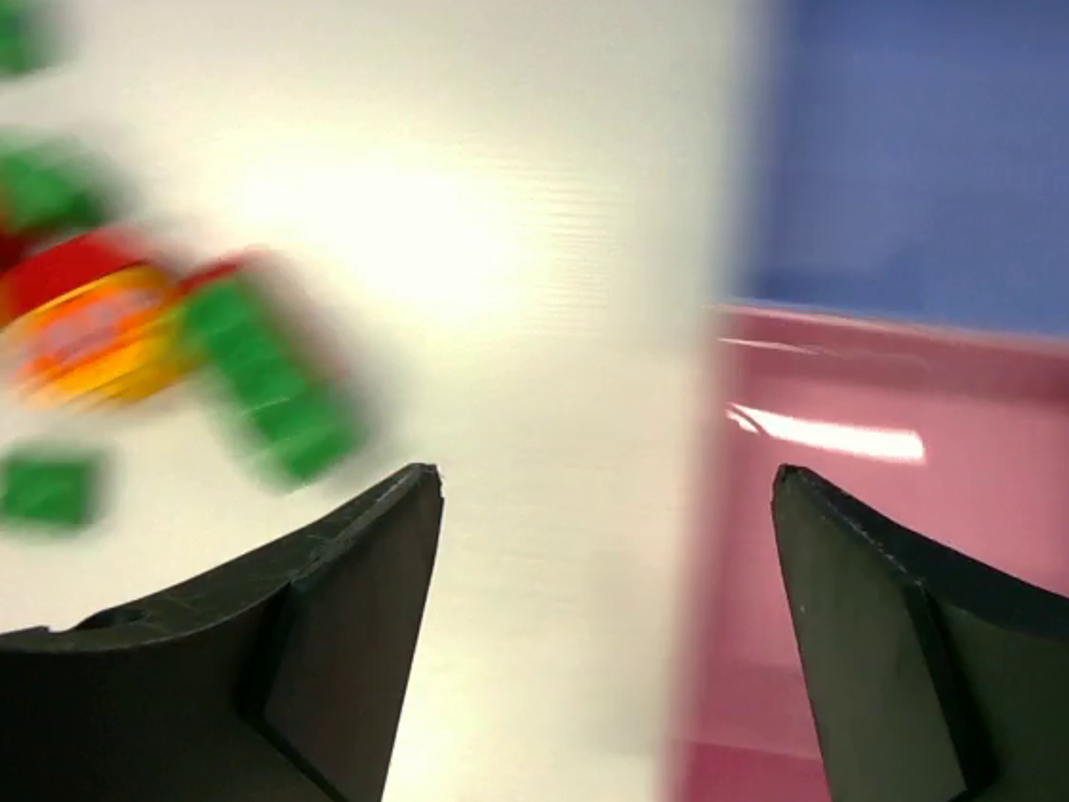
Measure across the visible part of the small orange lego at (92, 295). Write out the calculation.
True size: about 6.3 cm
Edge pixels: (89, 234), (98, 399)
Size in pixels = sqrt((98 - 89)^2 + (399 - 234)^2) = 165 px
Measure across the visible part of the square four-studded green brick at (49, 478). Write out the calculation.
True size: about 2.9 cm
Edge pixels: (45, 523), (52, 451)
Size in pixels = sqrt((52 - 45)^2 + (523 - 451)^2) = 72 px
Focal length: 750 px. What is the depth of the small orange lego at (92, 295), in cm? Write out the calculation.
Depth = focal length * true size / size in pixels = 750 * 6.3 / 165 = 28.6 cm
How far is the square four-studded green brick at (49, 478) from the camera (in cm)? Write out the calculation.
Depth = focal length * true size / size in pixels = 750 * 2.9 / 72 = 30.2 cm
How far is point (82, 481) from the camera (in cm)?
30.5
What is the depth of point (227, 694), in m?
0.070
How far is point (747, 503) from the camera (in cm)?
29.2
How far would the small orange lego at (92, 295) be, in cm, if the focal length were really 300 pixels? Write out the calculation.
Depth = focal length * true size / size in pixels = 300 * 6.3 / 165 = 11.5 cm
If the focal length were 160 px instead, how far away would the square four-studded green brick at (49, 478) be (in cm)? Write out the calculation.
Depth = focal length * true size / size in pixels = 160 * 2.9 / 72 = 6.4 cm
